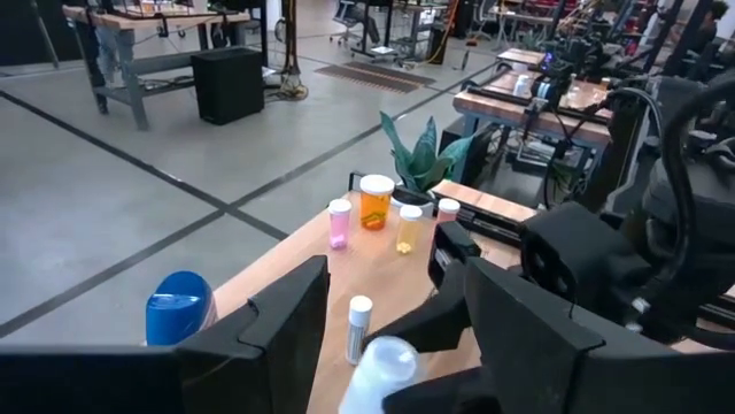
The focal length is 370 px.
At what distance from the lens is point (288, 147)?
10.140 ft

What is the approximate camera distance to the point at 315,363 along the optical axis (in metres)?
0.088

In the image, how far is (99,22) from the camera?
2.727 metres

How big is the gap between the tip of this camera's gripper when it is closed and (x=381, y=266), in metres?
0.357

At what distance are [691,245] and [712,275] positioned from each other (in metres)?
0.015

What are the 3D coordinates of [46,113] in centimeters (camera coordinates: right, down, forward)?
(-280.0, -83.7, 318.6)

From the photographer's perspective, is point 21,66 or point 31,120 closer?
point 31,120

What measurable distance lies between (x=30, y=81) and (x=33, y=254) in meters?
3.127

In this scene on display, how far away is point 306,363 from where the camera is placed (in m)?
0.080

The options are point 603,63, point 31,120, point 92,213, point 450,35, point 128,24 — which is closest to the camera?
point 92,213

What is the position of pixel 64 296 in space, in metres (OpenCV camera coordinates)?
(-1.318, 0.372, 1.590)

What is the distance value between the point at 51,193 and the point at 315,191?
1.580m

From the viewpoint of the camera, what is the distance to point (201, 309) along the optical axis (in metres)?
0.275

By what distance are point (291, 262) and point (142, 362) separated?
42.8cm

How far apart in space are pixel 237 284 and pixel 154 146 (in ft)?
9.633

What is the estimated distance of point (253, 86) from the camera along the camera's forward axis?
345.2 centimetres

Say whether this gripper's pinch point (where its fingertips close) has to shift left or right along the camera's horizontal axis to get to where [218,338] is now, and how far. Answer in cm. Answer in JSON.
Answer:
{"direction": "left", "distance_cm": 3.5}

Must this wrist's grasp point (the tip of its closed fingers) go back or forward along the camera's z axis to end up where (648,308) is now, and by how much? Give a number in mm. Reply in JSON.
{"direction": "forward", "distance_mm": 82}

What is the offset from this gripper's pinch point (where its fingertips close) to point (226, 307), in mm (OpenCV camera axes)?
(-158, 82, 274)

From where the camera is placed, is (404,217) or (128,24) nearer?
(404,217)

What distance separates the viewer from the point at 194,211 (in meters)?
2.227

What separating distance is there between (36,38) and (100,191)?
9.303 feet

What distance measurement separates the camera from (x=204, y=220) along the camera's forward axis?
7.079 feet

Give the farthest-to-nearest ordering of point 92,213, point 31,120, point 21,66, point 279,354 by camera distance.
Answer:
point 21,66 → point 31,120 → point 92,213 → point 279,354

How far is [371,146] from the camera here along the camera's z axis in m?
3.281

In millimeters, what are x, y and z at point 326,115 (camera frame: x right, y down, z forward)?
(-441, -963, 3802)

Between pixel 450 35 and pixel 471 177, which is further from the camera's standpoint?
pixel 450 35
